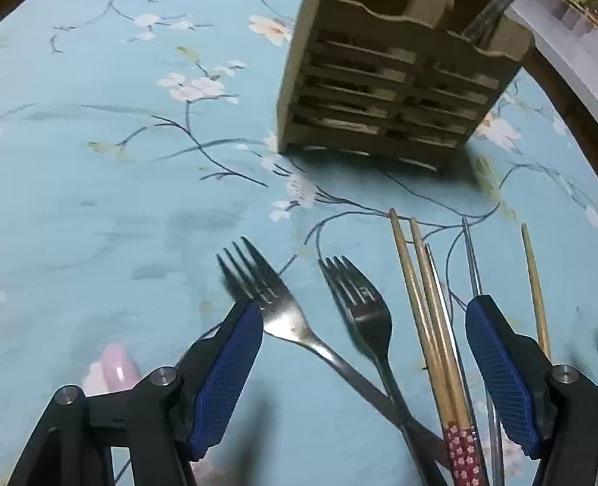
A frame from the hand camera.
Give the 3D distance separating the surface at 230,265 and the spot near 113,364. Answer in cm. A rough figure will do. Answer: roughly 9 centimeters
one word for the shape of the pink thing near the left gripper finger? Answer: Oval
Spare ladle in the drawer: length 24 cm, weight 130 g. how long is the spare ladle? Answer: The spare ladle is 24 cm long.
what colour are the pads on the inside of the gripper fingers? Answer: Dark blue
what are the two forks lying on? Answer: The floral tablecloth
